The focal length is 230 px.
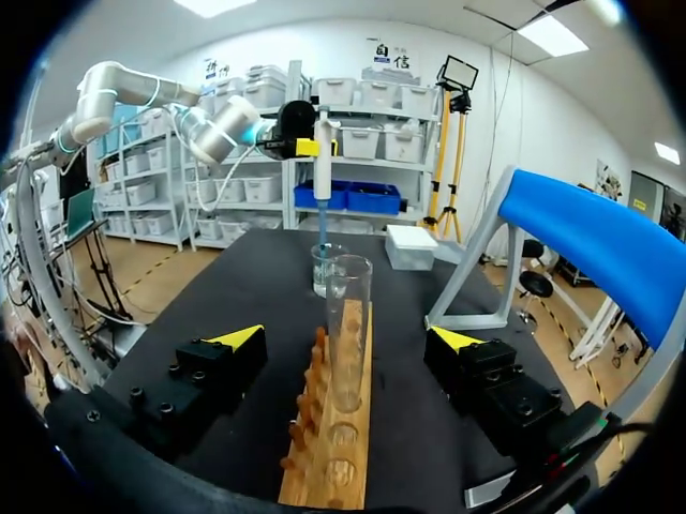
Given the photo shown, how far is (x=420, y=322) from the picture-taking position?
0.35 metres

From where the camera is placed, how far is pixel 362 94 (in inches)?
57.29

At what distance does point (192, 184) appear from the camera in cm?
176.4

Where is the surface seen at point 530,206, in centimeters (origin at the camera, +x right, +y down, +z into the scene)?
(20.2, -4.9, 18.8)

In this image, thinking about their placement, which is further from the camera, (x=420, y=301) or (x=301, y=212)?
(x=301, y=212)

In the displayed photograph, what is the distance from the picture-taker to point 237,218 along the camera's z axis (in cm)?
207.0

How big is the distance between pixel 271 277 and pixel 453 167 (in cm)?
221.3

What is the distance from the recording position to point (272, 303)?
378 millimetres

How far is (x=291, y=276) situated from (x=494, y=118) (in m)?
2.65

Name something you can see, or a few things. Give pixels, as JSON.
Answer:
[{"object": "test tube", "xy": [349, 311]}]

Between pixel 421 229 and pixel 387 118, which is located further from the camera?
pixel 387 118

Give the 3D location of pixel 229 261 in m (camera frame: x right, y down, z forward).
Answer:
(-0.284, 0.028, 0.494)

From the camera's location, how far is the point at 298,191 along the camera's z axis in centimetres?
173.5

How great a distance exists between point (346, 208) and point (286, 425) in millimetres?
1709

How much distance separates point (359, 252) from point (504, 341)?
1.332ft

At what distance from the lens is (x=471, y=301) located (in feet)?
1.33

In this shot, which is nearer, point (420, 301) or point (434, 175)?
point (420, 301)

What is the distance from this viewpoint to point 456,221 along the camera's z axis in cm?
189.8
